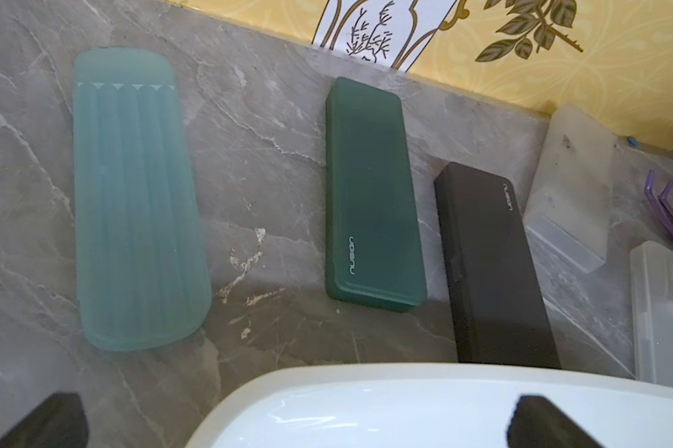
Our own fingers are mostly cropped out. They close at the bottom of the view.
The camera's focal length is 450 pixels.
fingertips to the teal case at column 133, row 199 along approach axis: 21 cm.
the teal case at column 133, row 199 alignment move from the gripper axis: Left 11 cm, then down 7 cm.
